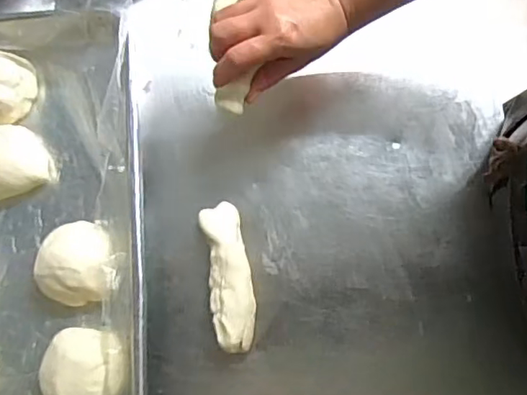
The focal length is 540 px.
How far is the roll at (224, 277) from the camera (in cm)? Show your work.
Opposite edges: (218, 203), (243, 353)
Actual span ≈ 14.0 cm
Apparent span = sqrt((243 - 218)^2 + (353 - 203)^2) = 152 px
Depth = focal length * actual span / apparent span = 540 * 14.0 / 152 = 49.7 cm
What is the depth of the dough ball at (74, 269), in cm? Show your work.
Opposite edges: (75, 221), (75, 308)
Actual span ≈ 8.0 cm
Apparent span = 308 - 221 = 87 px
Depth = focal length * actual span / apparent span = 540 * 8.0 / 87 = 49.7 cm
